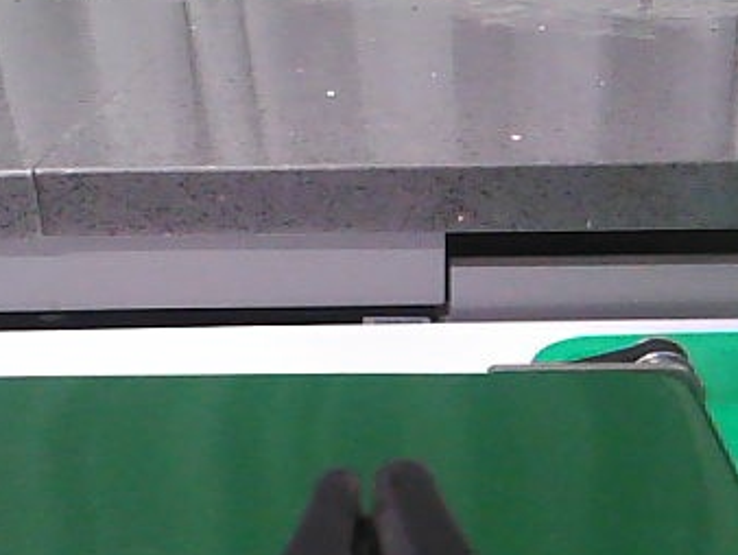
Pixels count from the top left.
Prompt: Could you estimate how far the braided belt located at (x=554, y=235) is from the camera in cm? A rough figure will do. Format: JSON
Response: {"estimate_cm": null}

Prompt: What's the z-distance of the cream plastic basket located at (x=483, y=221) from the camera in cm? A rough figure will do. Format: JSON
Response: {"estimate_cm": null}

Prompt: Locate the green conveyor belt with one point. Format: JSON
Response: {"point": [177, 510]}

